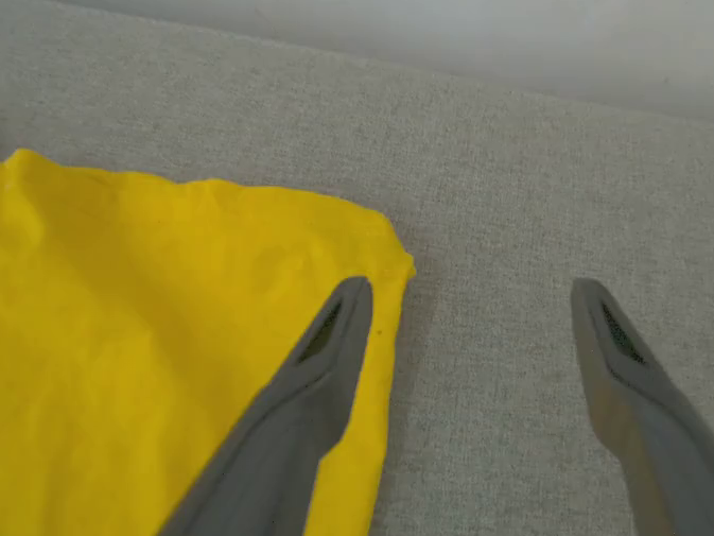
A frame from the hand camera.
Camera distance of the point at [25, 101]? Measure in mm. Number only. 267
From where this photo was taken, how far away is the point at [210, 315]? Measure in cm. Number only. 21.3
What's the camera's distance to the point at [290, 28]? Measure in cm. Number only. 39.1
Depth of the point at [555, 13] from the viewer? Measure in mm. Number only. 305
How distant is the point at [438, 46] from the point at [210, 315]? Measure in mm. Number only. 260
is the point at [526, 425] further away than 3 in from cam Yep
